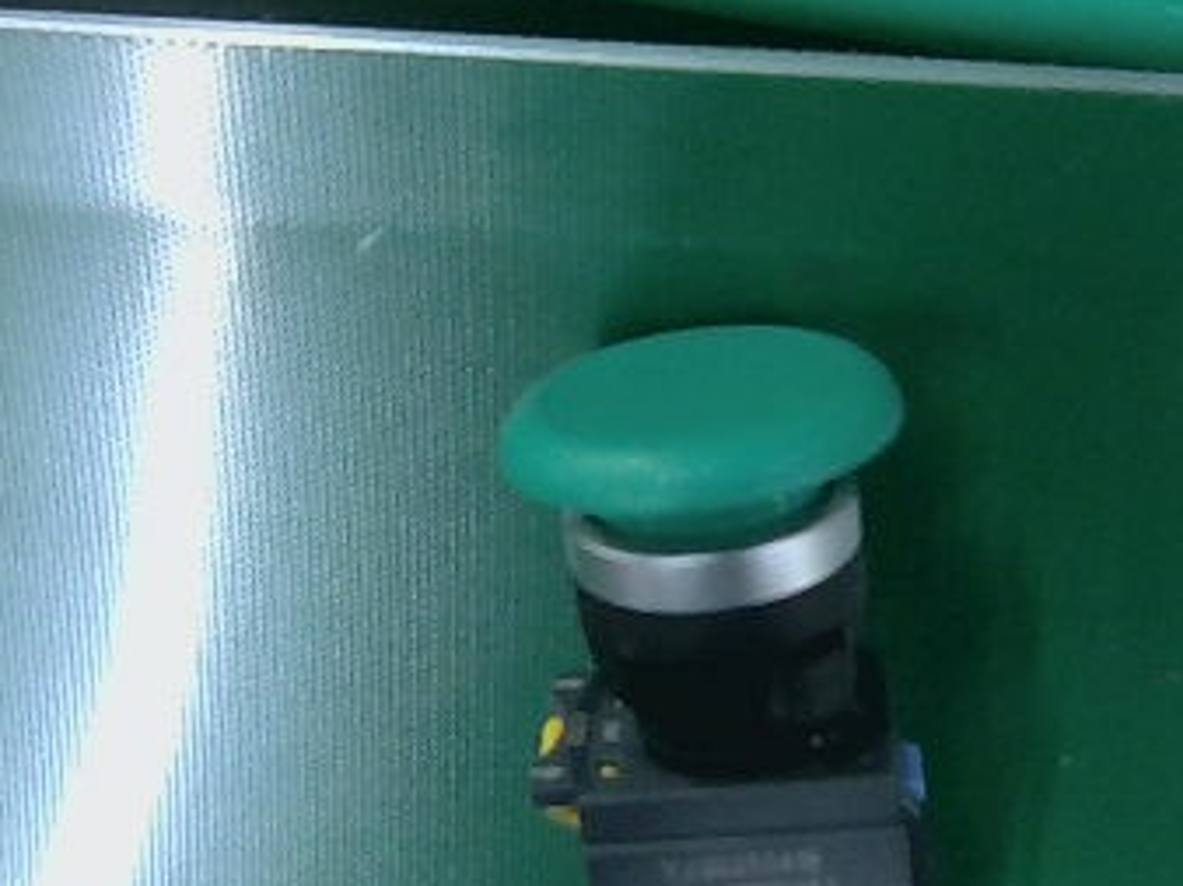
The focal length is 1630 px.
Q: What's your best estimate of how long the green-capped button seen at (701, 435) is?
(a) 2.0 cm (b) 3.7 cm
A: (b) 3.7 cm
